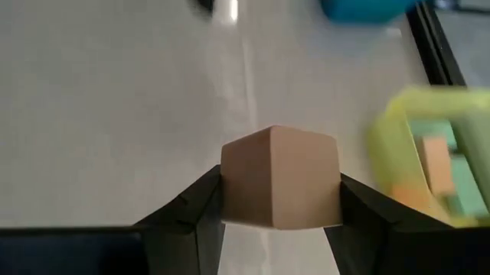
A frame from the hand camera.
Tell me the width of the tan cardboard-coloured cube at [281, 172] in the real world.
Something like 40 mm.
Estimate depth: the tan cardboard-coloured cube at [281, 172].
It's roughly 73 mm from the lens.
